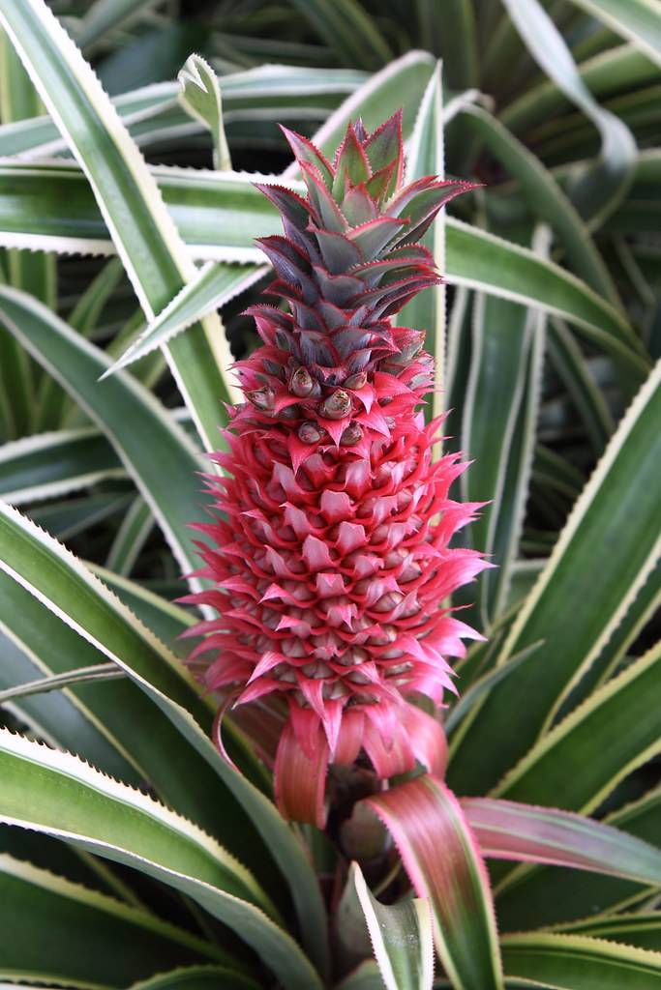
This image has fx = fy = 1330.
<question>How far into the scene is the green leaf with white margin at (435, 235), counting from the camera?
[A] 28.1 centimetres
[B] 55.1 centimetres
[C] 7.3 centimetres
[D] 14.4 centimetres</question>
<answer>[B] 55.1 centimetres</answer>
